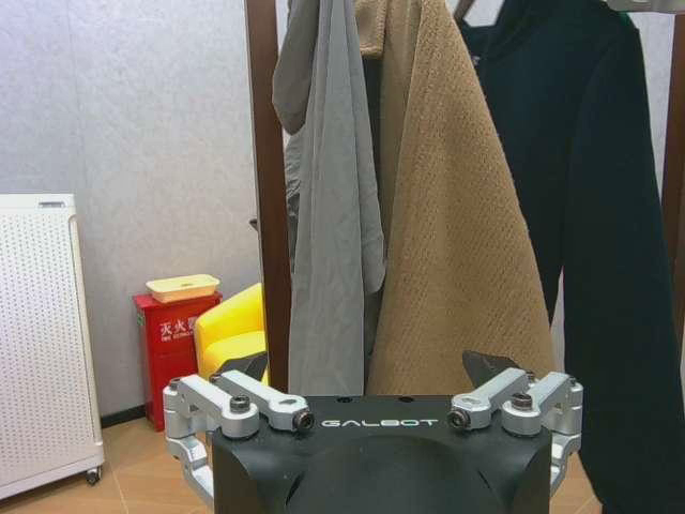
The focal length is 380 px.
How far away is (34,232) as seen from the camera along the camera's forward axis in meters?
1.03

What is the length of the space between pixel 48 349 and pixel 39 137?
0.71m

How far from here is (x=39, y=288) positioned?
1.04 m

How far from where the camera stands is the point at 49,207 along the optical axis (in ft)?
3.45

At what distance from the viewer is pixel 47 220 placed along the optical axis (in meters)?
1.05

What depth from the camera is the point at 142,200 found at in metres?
1.46

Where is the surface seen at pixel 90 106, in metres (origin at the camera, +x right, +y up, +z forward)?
(-0.863, 0.536, 1.320)

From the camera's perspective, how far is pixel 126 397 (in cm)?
150.3

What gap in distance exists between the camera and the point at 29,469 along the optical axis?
1.09 m

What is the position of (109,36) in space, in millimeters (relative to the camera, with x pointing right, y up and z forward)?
(-794, 784, 1319)

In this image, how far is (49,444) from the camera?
111.1 centimetres

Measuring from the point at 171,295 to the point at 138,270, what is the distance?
0.22 metres

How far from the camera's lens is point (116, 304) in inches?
56.86

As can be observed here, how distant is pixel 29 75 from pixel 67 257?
651mm

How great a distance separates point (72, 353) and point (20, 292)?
8.80 inches

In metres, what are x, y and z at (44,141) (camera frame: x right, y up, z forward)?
(-0.973, 0.389, 1.250)
